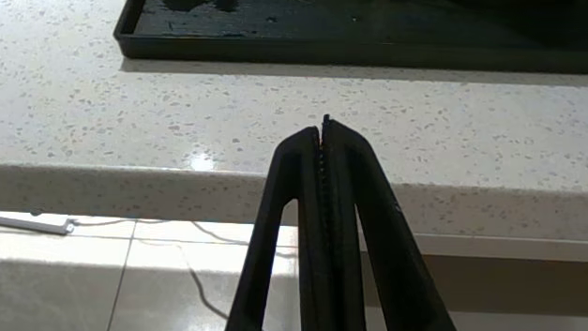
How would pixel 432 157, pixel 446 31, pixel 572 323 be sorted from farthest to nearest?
pixel 572 323
pixel 446 31
pixel 432 157

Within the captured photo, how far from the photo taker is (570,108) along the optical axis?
0.33 metres

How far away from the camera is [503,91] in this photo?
343 mm

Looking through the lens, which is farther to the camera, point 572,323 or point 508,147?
point 572,323

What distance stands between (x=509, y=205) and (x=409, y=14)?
157 millimetres

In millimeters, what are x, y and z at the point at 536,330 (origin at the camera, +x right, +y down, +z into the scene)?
(236, 161, 595)

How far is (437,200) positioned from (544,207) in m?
0.05

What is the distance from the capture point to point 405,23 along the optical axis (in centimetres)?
39.2

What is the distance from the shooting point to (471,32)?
15.16 inches

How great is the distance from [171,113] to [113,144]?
0.116 feet

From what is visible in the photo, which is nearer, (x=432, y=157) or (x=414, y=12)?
(x=432, y=157)

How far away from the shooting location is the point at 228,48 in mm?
352

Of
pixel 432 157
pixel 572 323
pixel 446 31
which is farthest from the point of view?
pixel 572 323

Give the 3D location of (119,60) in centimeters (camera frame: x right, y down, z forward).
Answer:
(-10.3, -6.2, 35.0)

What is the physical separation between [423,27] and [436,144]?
0.11m

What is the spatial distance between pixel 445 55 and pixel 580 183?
10.4 cm

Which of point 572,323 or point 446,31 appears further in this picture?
point 572,323

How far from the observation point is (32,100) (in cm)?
32.4

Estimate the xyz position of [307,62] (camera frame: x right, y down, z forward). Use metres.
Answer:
(0.007, -0.061, 0.357)

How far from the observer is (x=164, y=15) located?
0.39m

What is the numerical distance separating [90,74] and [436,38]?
211 millimetres

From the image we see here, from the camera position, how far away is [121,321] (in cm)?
113.6

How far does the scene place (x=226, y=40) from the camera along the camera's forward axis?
0.35 meters
